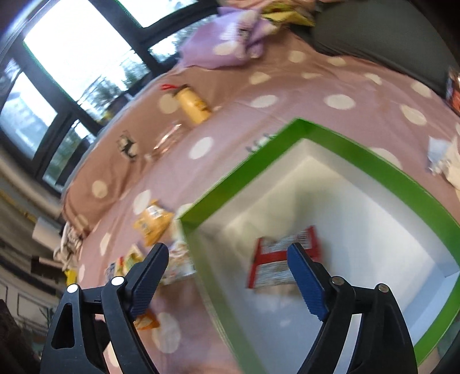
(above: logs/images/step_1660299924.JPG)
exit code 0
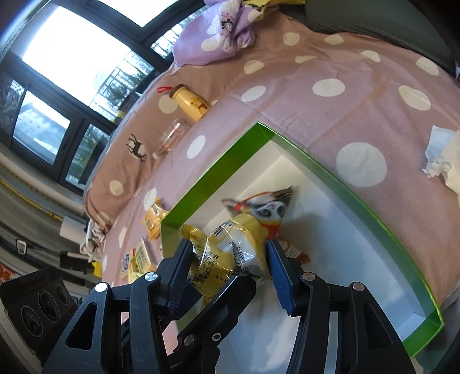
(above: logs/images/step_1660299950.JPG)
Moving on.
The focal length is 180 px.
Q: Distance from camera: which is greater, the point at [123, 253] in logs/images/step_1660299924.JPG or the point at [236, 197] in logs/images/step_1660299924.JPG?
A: the point at [123, 253] in logs/images/step_1660299924.JPG
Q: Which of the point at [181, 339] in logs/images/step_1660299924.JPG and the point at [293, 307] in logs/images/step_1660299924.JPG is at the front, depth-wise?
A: the point at [293, 307] in logs/images/step_1660299924.JPG
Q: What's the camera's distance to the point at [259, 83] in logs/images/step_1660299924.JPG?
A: 48.7 cm
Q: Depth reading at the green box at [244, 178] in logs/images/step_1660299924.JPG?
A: 21.7 cm
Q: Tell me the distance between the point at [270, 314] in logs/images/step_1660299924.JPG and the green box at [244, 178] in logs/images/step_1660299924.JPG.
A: 16.2 cm
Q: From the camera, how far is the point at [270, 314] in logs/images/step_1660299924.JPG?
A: 15.9 cm
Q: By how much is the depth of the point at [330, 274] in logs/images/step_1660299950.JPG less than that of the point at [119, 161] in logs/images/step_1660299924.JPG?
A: 38.5 cm
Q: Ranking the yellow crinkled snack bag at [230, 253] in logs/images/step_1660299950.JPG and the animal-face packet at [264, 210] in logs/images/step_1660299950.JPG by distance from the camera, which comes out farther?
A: the animal-face packet
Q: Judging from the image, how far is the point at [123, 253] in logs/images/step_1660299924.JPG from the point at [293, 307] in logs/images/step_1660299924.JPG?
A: 37.8 cm
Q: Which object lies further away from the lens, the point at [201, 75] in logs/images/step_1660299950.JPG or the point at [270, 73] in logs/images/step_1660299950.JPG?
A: the point at [201, 75] in logs/images/step_1660299950.JPG
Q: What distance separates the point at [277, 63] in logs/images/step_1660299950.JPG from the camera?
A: 40.4 cm
